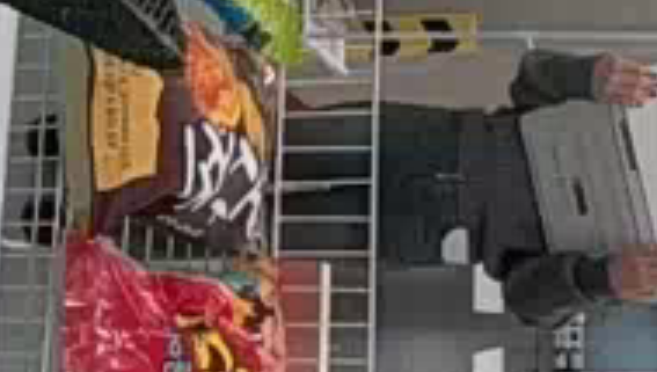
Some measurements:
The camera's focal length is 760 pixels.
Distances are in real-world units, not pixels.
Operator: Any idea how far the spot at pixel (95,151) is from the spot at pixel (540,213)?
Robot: It's about 106 centimeters.
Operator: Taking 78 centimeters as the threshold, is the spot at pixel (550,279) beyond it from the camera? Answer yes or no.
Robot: Yes
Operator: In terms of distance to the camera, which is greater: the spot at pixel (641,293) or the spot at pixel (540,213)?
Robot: It's the spot at pixel (540,213).
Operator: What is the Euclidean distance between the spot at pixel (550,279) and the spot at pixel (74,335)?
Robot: I'd say 104 centimeters.
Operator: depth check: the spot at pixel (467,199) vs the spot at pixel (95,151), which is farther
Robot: The spot at pixel (467,199) is further.
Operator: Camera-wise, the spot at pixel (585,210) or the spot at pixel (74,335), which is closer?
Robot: It's the spot at pixel (74,335).
